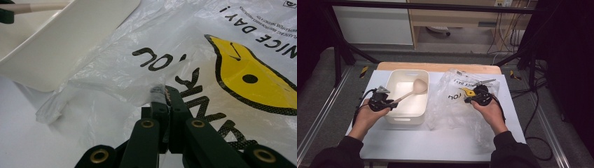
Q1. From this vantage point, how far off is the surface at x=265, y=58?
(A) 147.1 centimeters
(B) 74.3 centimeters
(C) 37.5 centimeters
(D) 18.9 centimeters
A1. D

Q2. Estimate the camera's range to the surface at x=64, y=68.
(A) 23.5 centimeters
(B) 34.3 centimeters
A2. A

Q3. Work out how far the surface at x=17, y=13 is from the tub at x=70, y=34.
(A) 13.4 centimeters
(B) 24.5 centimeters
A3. A

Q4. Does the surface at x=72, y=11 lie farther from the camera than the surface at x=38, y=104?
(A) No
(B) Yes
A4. A

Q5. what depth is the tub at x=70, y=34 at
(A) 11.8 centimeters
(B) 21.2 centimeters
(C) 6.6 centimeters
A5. B

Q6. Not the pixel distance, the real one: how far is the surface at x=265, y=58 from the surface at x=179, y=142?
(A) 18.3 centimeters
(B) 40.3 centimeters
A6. A

